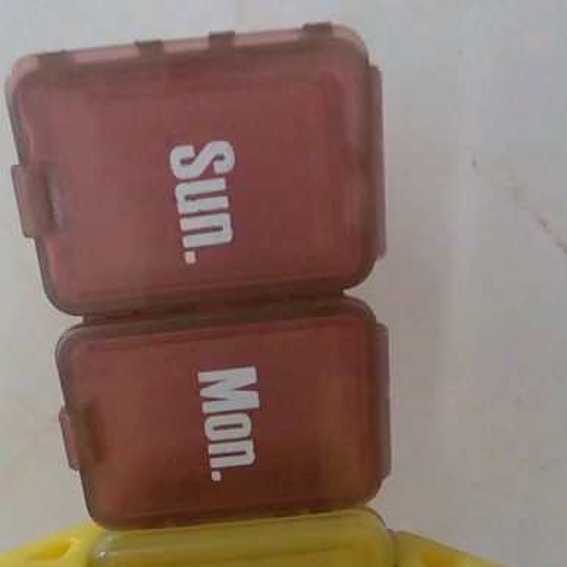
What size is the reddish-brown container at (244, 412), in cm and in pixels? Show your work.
Actual size ≈ 4.0 cm
Edges: (64, 430), (387, 398)
Size in pixels = √((387 - 64)² + (430 - 398)²) = 325 px
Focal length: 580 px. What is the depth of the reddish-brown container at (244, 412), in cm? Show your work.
Distance = focal length × actual size / size in pixels = 580 × 4.0 / 325 = 7.1 cm
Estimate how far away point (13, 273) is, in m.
0.112
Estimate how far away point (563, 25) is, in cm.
11.9
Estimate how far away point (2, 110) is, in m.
0.105
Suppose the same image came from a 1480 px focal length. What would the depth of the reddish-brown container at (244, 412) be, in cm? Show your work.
Distance = focal length × actual size / size in pixels = 1480 × 4.0 / 325 = 18.2 cm
